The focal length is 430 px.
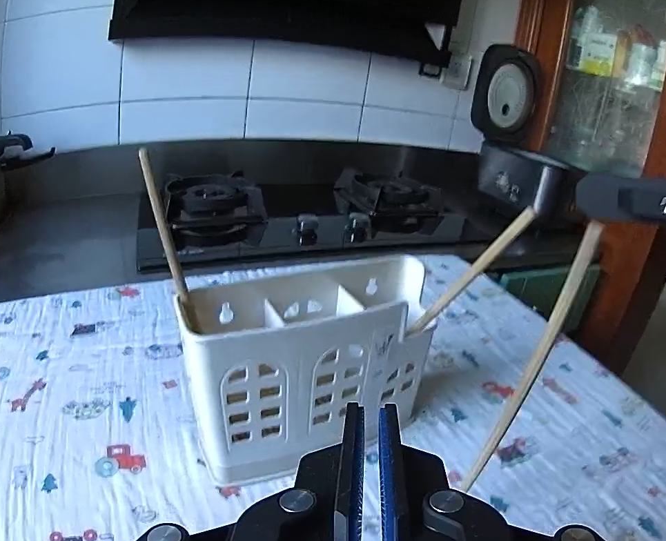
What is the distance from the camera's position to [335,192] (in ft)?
3.568

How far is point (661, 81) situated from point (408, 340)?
1138 millimetres

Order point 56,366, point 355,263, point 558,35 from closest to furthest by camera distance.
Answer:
point 355,263
point 56,366
point 558,35

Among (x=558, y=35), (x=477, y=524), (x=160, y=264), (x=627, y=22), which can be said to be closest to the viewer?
(x=477, y=524)

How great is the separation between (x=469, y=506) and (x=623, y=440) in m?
0.420

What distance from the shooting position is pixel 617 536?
246 mm

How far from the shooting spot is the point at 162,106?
37.07 inches

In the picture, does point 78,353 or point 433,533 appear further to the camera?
point 78,353

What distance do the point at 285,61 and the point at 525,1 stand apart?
85.0 centimetres

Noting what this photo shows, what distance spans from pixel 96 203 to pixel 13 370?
616 mm

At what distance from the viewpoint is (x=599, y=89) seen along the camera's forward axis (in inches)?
40.28

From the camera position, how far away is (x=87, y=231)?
74.3 cm

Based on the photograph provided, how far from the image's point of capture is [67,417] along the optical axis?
32.6cm

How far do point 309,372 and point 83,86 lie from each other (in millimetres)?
965

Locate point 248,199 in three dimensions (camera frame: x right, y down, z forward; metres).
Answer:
(-0.171, -0.143, 0.840)

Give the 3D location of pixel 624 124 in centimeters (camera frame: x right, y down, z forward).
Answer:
(82.4, -44.9, 97.1)

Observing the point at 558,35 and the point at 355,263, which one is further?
the point at 558,35

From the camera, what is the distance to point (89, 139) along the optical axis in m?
0.896

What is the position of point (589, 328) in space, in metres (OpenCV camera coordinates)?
(0.740, 0.157, 1.063)

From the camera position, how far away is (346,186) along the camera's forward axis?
1043 mm

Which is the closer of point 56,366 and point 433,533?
point 433,533

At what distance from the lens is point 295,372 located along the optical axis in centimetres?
26.7

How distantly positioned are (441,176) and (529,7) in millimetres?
686
